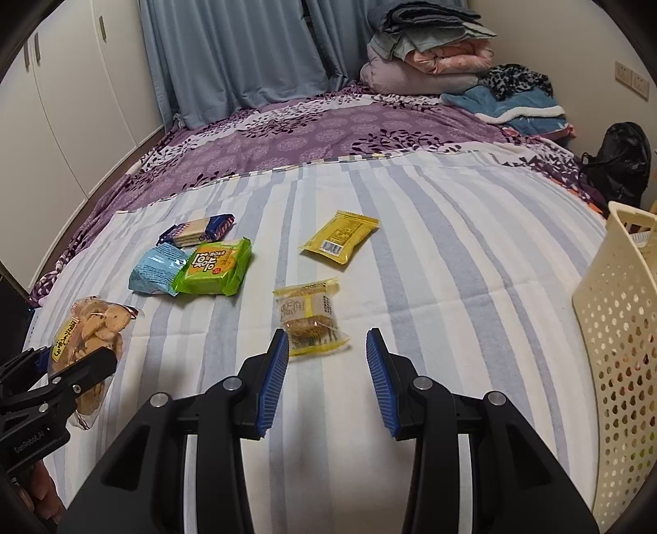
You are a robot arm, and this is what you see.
Question: How much distance separates the camera from the point at <242, 383>? Measure in meters. Number only.
Answer: 0.074

Question: How much distance separates the camera from the point at <156, 358>? Measure in meters. Number only.
Answer: 0.199

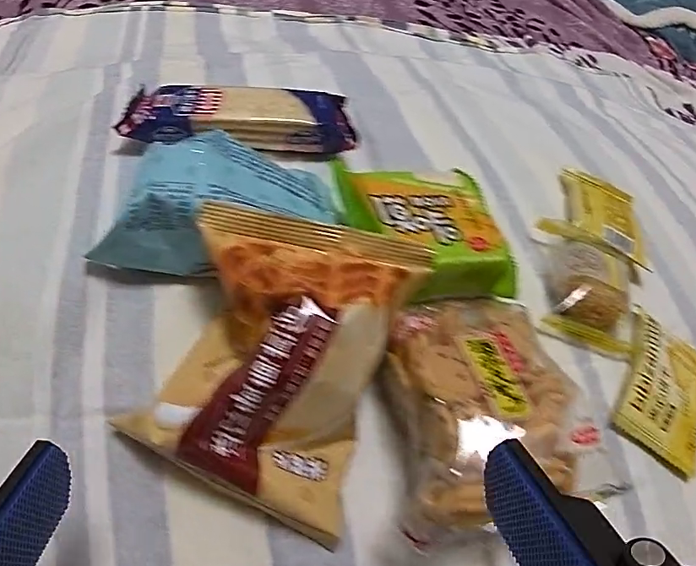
Question: How much distance separates the camera from the point at <601, 319>? Measure in meters. Number only.
Answer: 0.223

Question: How much distance separates the camera from the point at <131, 398>? Measure in meters. Number only.
Answer: 0.167

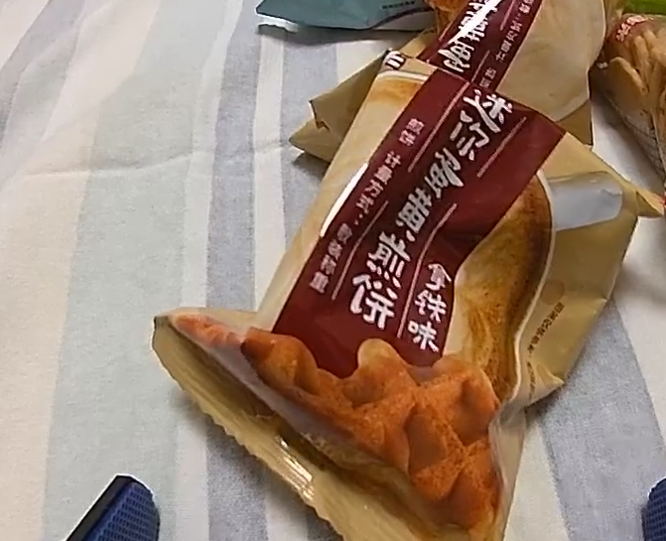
Question: How much distance separates the camera from the point at <578, 293>? Measure in meters. Number only.
Answer: 0.113

Question: How much distance separates the camera from the point at <620, 30>? Measure in meters. Number only.
Answer: 0.155

